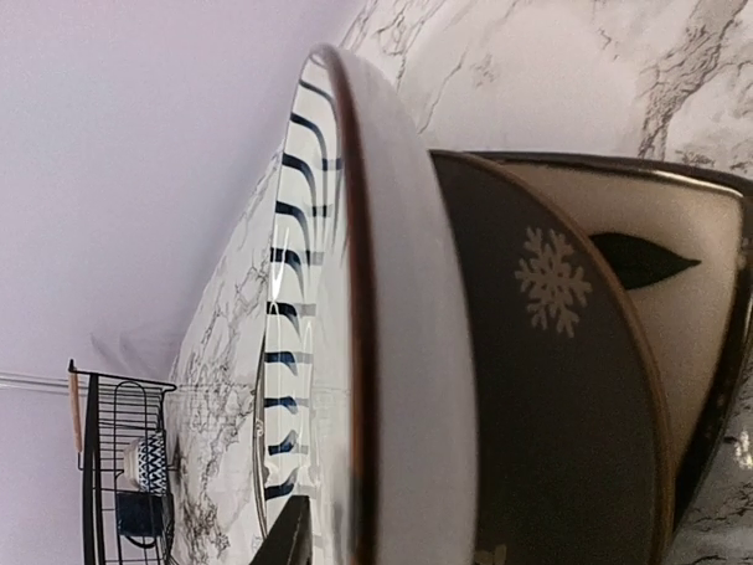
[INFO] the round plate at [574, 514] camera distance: 72 millimeters
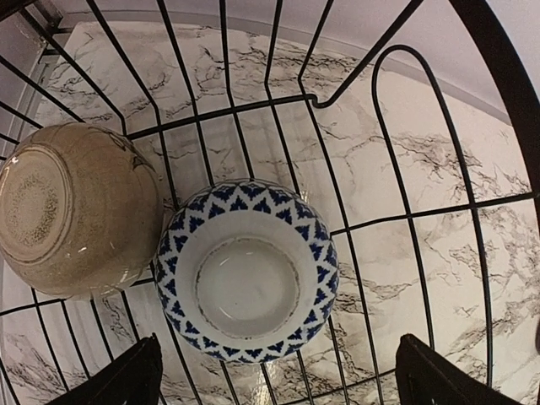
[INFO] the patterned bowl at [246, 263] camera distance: 122 millimeters
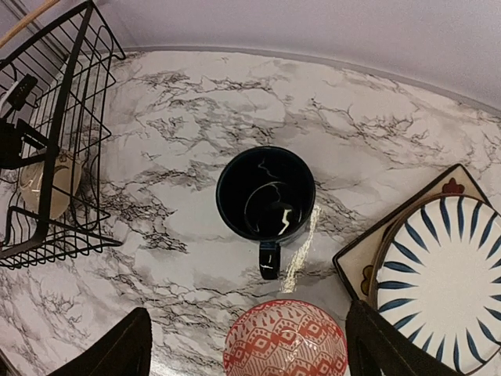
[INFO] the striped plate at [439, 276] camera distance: 223 millimeters
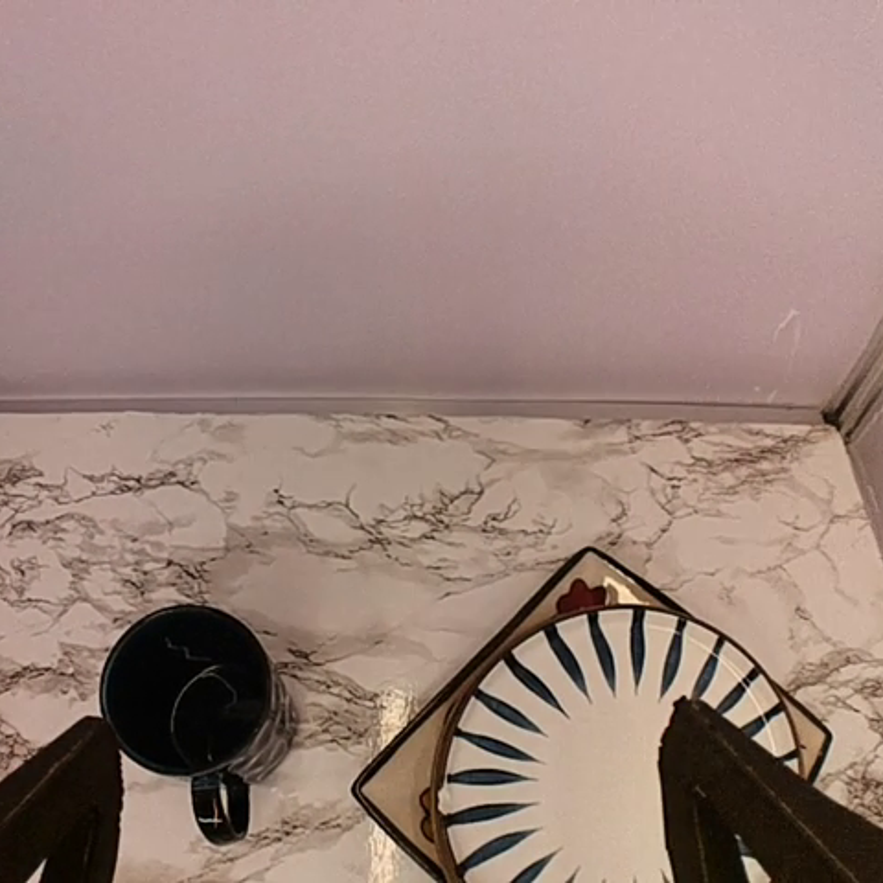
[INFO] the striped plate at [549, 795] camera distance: 285 millimeters
